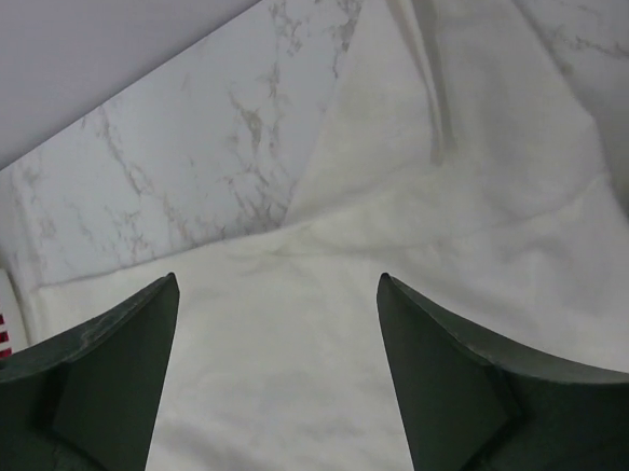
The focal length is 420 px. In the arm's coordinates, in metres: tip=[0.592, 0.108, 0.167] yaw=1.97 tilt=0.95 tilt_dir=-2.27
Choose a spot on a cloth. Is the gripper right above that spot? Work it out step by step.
Cloth: pixel (457, 179)
Where the gripper would land: (399, 249)
Gap right in the picture ≈ 0.035 m
Gap up in the picture ≈ 0.043 m
Picture right, in the arm's axes = (cos(yaw), sin(yaw)) = (cos(1.97), sin(1.97)) = (-0.389, 0.921)
Picture up, in the arm's axes = (-sin(yaw), cos(yaw)) = (-0.921, -0.389)
Move = gap right · picture right + gap up · picture up = 0.035 · (-0.389, 0.921) + 0.043 · (-0.921, -0.389) = (-0.053, 0.016) m
New position = tip + move = (0.592, 0.108) + (-0.053, 0.016) = (0.539, 0.124) m
Distance to move = √((-0.053)² + 0.016²) = 0.055 m
Lined up (within 0.02 m)? 0.055 ≥ 0.02, so no
